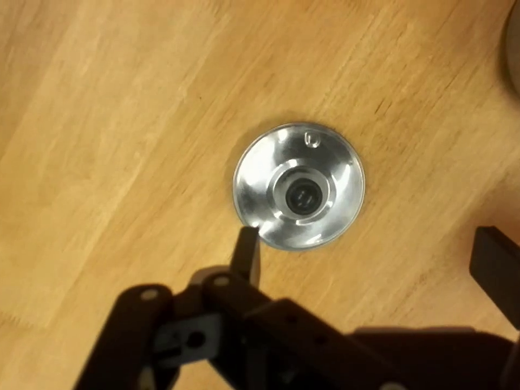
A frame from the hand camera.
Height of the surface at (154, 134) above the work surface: 0.000 meters
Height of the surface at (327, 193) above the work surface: 0.017 meters
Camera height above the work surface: 0.278 meters
